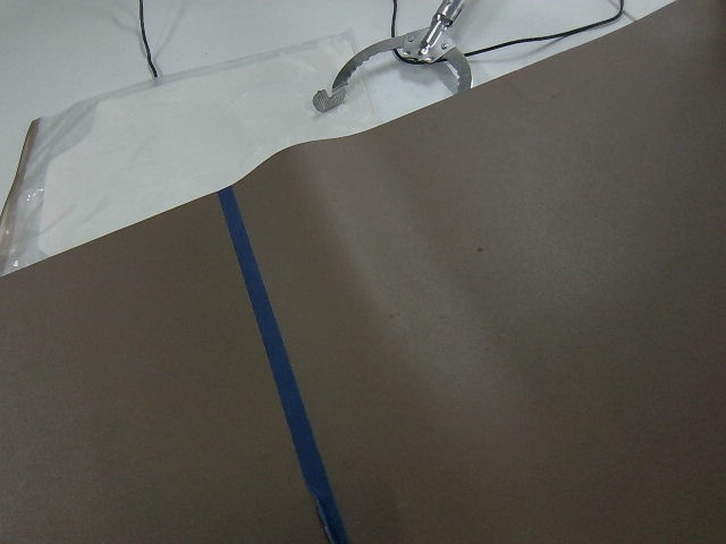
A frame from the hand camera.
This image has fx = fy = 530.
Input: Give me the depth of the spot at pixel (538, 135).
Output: 0.319 meters
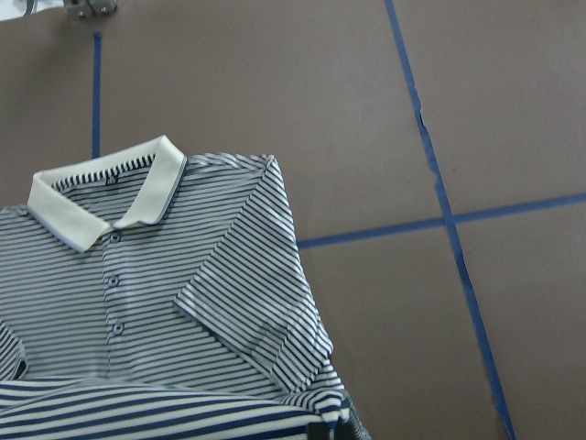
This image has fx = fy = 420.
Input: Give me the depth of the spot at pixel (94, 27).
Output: 0.590 meters
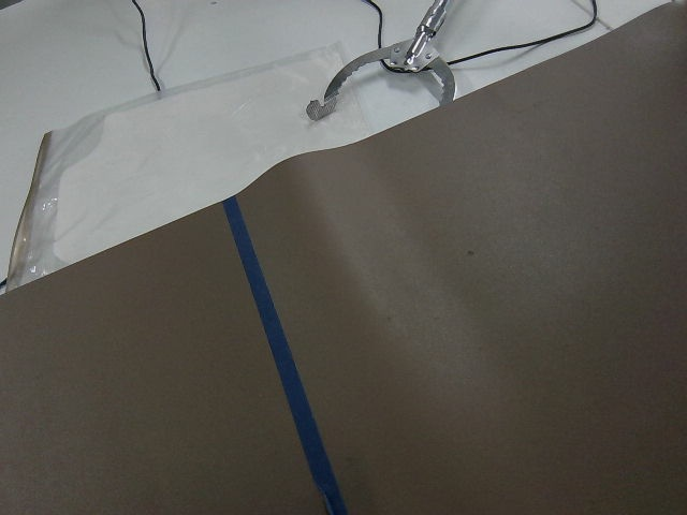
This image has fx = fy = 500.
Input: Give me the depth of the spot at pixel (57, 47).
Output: 0.697 meters
